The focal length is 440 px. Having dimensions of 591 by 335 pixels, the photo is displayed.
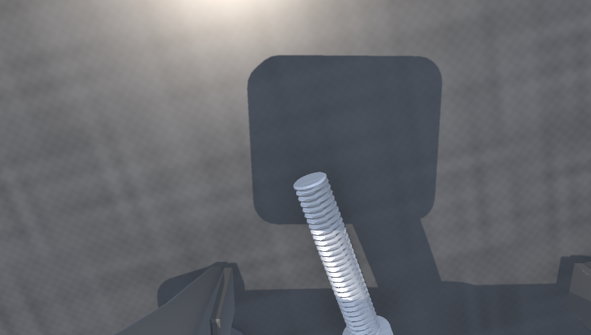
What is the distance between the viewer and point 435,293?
11.4cm

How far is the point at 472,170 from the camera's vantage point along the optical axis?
104mm

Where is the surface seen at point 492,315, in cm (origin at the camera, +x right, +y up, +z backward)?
(5.2, -3.9, -11.7)

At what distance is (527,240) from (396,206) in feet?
0.116

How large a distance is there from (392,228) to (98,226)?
0.232 ft

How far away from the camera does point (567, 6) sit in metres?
0.094

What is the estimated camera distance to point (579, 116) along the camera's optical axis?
101 mm

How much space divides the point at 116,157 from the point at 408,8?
0.237 feet

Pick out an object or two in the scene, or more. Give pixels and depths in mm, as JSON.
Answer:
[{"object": "bolt", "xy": [339, 257], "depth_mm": 99}]

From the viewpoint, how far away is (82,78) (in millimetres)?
95

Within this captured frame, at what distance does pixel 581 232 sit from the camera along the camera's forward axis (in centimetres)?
11.0

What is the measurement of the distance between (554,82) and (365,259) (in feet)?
0.196

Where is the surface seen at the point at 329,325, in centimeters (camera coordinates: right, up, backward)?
(0.9, -4.2, -11.6)

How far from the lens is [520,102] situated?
0.100m

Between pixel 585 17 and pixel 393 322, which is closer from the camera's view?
pixel 585 17

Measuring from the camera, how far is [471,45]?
96 millimetres
